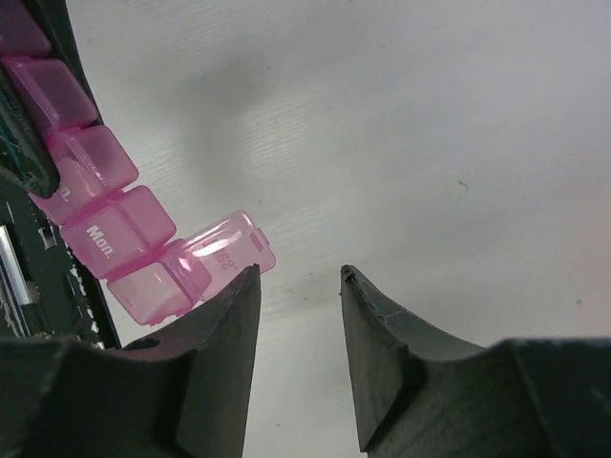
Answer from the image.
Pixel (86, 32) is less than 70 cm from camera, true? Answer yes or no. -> yes
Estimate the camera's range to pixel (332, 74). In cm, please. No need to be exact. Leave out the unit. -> 29
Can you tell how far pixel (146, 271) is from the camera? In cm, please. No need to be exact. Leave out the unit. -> 15
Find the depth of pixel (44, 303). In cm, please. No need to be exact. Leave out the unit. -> 31
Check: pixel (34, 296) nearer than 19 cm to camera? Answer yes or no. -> no
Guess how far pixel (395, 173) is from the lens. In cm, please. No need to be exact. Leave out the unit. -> 29
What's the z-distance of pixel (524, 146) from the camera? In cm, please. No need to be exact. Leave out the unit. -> 28
